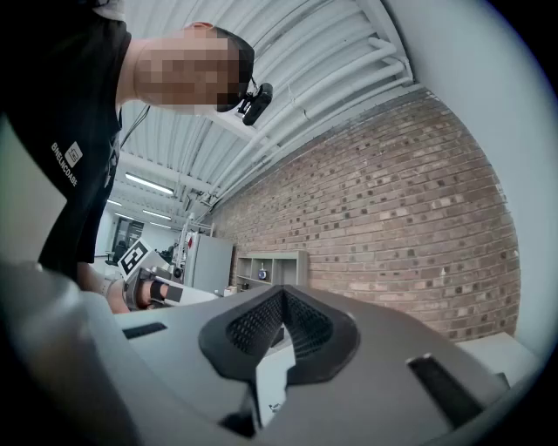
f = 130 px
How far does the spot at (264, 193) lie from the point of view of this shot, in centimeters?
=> Roughly 171.0cm.
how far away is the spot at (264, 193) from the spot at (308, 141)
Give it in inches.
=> Best guess: 33.0in.
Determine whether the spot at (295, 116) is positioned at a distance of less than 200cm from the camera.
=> Yes.
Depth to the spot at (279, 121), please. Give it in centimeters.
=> Around 113.4cm.
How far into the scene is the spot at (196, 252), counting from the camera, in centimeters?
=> The spot at (196, 252) sits about 146.9cm away.
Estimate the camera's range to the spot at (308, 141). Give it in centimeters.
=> 135.7cm, roughly.
